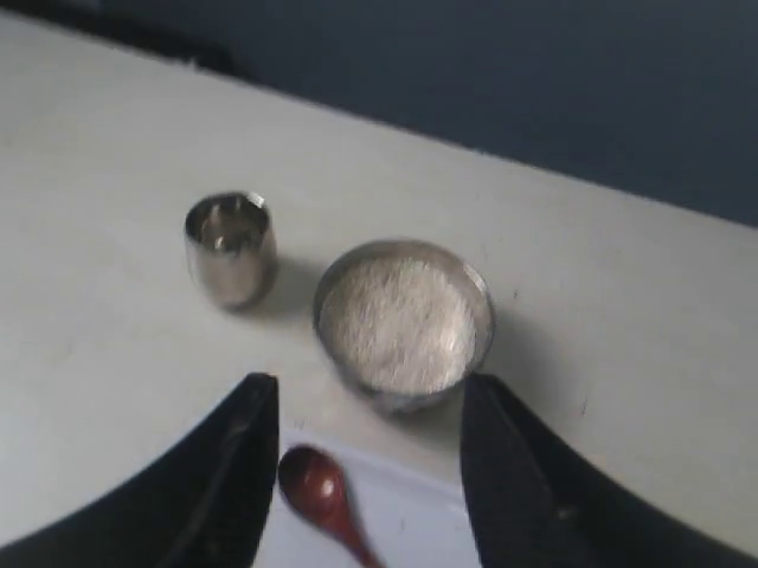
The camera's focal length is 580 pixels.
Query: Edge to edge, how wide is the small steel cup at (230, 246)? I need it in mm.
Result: 70 millimetres
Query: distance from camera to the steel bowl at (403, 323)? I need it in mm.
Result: 469 millimetres
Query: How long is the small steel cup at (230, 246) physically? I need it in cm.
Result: 10.0 centimetres
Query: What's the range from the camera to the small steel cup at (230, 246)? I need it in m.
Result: 0.488 metres
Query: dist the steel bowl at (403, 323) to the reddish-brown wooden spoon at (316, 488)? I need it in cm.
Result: 13.8 centimetres
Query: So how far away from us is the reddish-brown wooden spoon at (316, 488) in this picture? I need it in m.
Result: 0.411 metres
